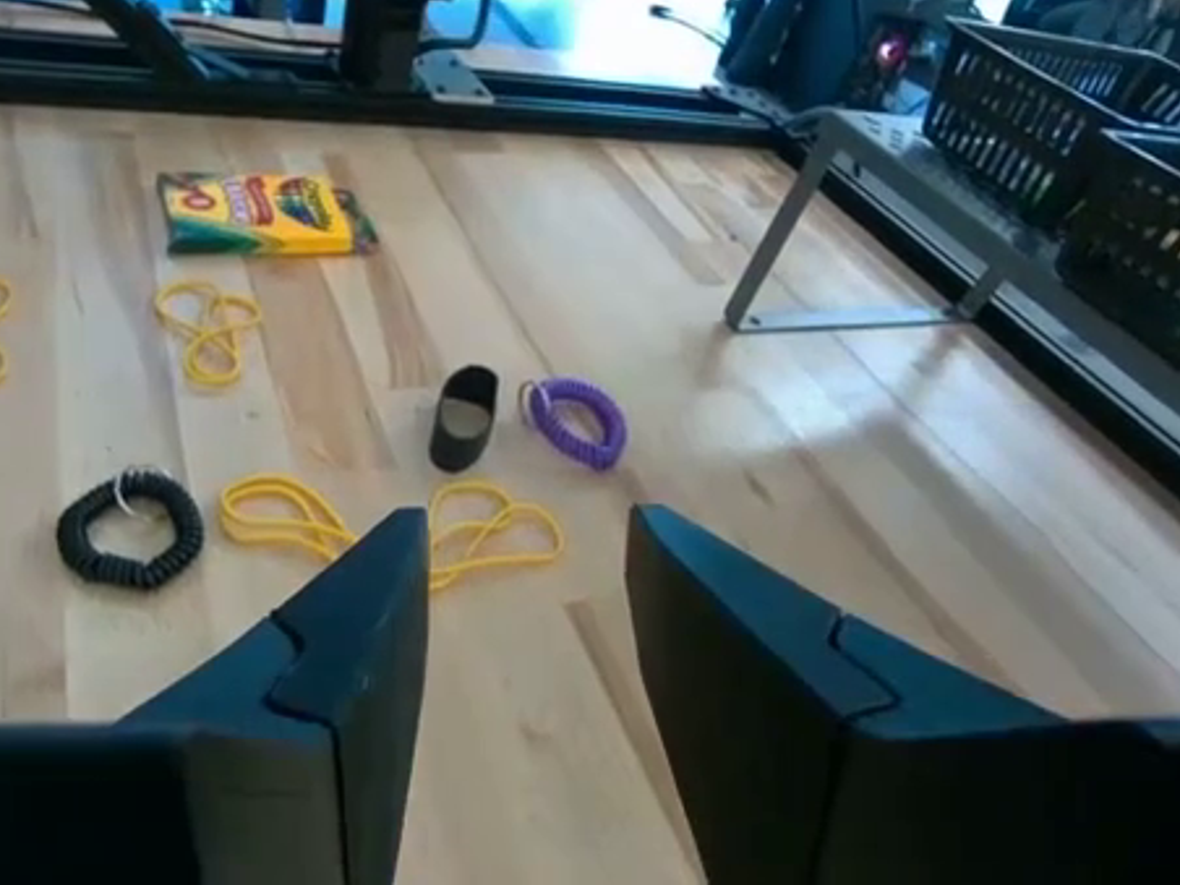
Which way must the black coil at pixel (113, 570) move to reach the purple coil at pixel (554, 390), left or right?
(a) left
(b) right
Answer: (b)
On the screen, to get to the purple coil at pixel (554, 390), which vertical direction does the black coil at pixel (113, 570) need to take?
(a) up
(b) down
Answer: (a)
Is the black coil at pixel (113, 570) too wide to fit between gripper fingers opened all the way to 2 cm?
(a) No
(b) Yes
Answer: (b)
